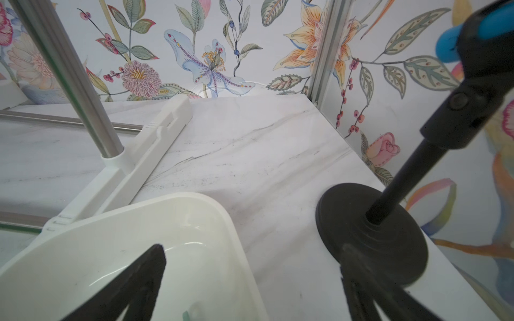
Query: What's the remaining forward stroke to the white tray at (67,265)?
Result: 2.6 centimetres
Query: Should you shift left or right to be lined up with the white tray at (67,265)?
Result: Left
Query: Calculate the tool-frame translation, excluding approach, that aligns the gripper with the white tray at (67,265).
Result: 14.6 centimetres left and 5.0 centimetres down
